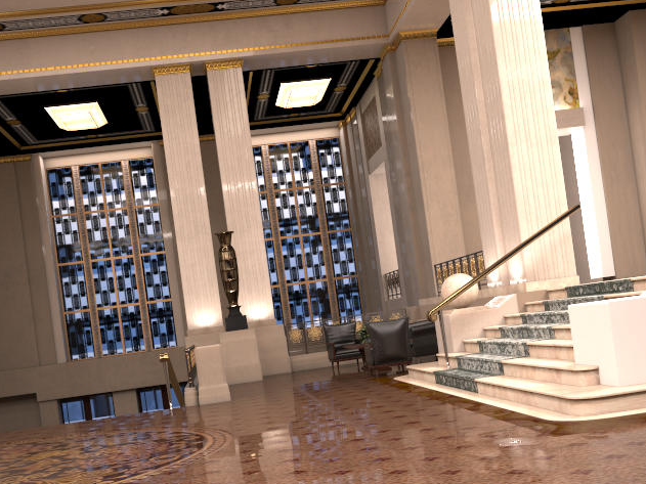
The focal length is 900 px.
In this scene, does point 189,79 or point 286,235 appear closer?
point 189,79

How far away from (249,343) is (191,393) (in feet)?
12.7

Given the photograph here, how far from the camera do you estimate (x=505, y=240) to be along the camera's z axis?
499 inches

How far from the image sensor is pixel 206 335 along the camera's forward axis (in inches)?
689

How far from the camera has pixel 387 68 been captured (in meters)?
19.0

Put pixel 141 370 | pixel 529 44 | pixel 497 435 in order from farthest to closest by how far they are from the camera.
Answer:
pixel 141 370, pixel 529 44, pixel 497 435

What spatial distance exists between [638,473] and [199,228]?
14.2 meters

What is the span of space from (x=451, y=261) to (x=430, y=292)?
805 millimetres

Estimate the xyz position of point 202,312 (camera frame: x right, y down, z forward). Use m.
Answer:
(-2.40, 1.41, 17.82)

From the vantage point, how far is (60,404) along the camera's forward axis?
24.0 m

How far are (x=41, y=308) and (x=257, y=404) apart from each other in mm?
14342

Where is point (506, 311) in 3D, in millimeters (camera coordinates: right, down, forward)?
(2417, 923, 11886)

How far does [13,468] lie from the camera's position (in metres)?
8.10

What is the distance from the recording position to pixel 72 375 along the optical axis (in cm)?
2356

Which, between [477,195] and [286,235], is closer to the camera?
[477,195]

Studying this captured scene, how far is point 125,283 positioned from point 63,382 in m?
3.20

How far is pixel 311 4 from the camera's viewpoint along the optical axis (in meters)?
18.4

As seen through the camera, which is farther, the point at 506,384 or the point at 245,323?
the point at 245,323

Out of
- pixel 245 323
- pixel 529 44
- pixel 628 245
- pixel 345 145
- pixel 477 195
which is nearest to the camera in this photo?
pixel 529 44

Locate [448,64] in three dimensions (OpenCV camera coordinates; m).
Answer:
(2.59, -3.63, 18.92)

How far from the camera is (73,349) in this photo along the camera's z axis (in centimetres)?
2458

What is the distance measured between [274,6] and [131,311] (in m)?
10.3

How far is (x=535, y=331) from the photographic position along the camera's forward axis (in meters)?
9.92
